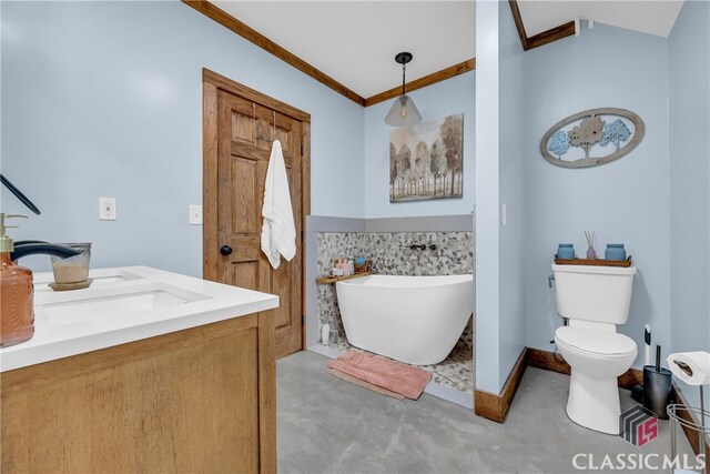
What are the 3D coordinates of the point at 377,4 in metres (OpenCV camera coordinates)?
(0.15, -1.49, 1.93)

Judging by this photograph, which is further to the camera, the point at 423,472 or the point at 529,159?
the point at 529,159

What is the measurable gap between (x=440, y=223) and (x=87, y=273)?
95.0 inches

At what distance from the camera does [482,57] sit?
5.35ft

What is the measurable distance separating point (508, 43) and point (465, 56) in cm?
77

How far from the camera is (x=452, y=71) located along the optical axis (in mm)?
2664

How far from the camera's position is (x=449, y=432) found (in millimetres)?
1498

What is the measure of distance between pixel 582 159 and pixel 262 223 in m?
2.34

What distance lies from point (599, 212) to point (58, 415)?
2.67 m

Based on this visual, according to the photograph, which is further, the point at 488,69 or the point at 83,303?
the point at 488,69

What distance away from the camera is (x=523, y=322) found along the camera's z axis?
2238mm

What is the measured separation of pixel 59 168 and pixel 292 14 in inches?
64.0

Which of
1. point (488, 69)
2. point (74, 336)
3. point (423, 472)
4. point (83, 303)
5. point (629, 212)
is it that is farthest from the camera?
point (629, 212)

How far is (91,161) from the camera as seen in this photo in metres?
1.46

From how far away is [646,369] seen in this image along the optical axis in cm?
166

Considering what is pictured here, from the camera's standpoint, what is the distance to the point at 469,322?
2.54 meters

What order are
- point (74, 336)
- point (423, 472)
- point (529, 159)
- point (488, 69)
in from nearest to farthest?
point (74, 336) < point (423, 472) < point (488, 69) < point (529, 159)

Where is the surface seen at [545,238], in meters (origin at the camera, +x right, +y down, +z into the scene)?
(1.41, 0.01, 2.22)

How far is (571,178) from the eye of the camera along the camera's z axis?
2.14 meters

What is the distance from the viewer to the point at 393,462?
131cm

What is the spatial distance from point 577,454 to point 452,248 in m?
1.59

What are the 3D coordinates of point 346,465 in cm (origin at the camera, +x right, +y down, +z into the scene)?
(-4, 99, 130)

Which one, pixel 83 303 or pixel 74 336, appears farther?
pixel 83 303
